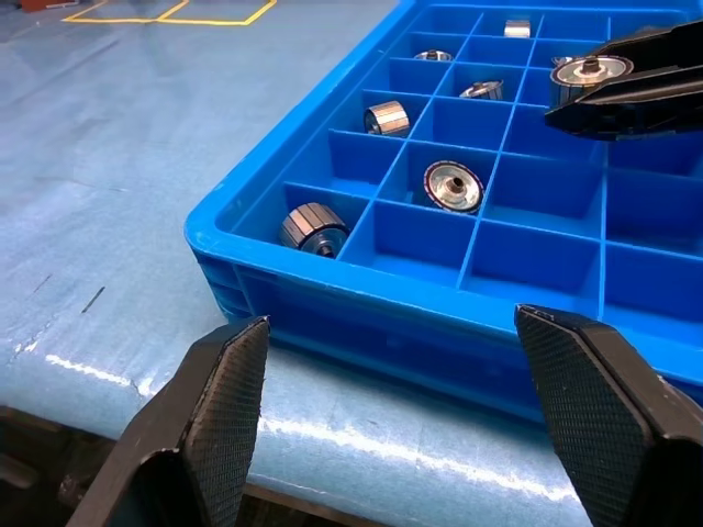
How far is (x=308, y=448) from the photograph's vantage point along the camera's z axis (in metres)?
0.17

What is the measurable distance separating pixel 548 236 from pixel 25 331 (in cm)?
25.6

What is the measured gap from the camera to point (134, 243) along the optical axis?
259 millimetres

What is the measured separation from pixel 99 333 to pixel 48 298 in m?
0.05

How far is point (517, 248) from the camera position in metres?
0.19

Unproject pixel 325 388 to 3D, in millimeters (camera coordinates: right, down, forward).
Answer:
(-11, 50, 180)

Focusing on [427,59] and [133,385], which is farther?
[427,59]

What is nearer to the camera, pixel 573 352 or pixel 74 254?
pixel 573 352

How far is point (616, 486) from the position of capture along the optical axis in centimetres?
6.7

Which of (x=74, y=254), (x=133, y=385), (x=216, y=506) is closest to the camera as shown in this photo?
(x=216, y=506)

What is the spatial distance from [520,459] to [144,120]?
0.38 metres

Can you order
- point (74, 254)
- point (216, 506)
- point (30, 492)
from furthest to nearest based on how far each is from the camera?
1. point (30, 492)
2. point (74, 254)
3. point (216, 506)

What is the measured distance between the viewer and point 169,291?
0.23 m

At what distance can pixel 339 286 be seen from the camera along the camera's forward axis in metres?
0.14

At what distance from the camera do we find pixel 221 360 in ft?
0.25

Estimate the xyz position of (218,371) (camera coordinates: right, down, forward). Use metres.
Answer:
(-0.023, 0.018, 0.074)

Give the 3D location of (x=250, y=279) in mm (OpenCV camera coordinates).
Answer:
(-39, 4, 165)

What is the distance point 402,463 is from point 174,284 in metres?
0.15

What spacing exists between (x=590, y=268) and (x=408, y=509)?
122 millimetres

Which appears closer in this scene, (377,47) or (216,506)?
(216,506)

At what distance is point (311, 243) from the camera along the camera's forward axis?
19.3 centimetres

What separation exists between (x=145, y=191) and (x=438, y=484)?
261 millimetres

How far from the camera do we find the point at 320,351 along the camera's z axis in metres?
0.19
